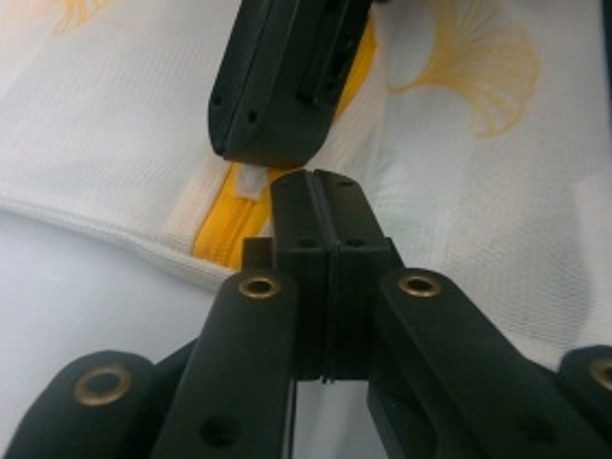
range to the spot at (545, 319)	10 cm
the spot at (527, 157) z distance from camera	12 cm
farther one between the spot at (209, 40) and the spot at (84, 189)	the spot at (209, 40)
camera range to the spot at (334, 82)	11 cm
range to the spot at (7, 345)	10 cm
3D distance between the spot at (209, 40) and the spot at (84, 189)	6 cm
the spot at (415, 286) depth value	8 cm
